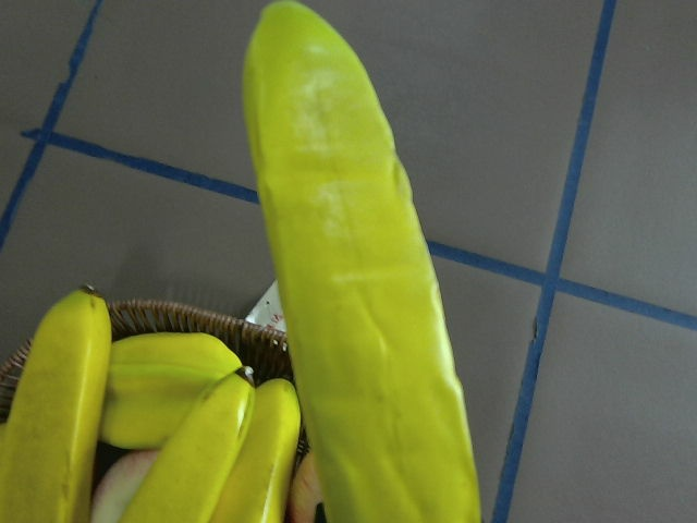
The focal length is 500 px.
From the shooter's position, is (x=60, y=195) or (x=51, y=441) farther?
(x=60, y=195)

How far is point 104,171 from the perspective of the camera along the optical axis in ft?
1.27

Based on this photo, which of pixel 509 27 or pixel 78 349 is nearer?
pixel 78 349

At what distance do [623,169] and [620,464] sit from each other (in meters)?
0.22

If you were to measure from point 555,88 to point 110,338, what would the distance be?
1.212 ft

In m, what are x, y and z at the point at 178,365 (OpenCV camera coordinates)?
(-0.098, 0.061, 0.289)

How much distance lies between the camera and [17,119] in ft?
1.29

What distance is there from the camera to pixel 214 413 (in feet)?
0.85

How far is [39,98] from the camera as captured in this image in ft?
1.30

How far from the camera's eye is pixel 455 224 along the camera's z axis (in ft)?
1.25

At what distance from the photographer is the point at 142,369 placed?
0.938 ft

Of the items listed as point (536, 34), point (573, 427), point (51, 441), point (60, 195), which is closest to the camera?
point (51, 441)

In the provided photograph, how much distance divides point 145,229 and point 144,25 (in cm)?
17.1

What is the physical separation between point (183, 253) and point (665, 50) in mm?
418

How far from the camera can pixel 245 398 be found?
0.27 m

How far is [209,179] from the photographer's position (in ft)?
1.27

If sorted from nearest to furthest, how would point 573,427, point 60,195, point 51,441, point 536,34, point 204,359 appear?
point 51,441
point 204,359
point 573,427
point 60,195
point 536,34

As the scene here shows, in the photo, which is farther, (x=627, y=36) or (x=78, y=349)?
(x=627, y=36)

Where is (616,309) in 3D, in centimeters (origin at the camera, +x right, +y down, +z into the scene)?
(19.7, 3.7, 37.0)

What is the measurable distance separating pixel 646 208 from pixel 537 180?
3.35 inches

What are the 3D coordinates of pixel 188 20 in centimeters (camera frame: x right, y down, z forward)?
(-13.1, -19.6, 41.1)

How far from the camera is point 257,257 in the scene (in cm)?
37.5

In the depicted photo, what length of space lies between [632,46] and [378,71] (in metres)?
0.21
